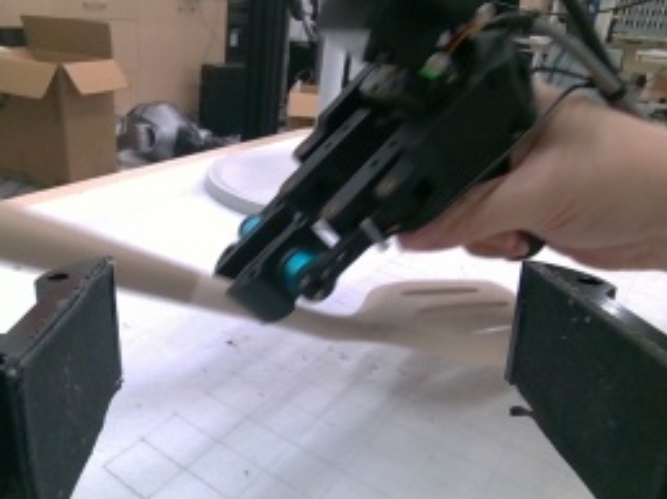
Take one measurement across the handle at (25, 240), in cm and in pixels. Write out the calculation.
Real size ≈ 1.5 cm
Endpoints: (19, 262), (33, 214)
Size in pixels = √((33 - 19)² + (262 - 214)²) = 50 px
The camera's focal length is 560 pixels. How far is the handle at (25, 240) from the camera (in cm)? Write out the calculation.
Distance from the camera = focal length × real size / size in pixels = 560 × 1.5 / 50 = 16.8 cm
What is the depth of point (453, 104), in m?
0.19
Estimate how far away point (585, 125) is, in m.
0.21
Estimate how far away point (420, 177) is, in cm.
19.1
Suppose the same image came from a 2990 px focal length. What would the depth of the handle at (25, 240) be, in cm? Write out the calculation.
Distance from the camera = focal length × real size / size in pixels = 2990 × 1.5 / 50 = 89.7 cm
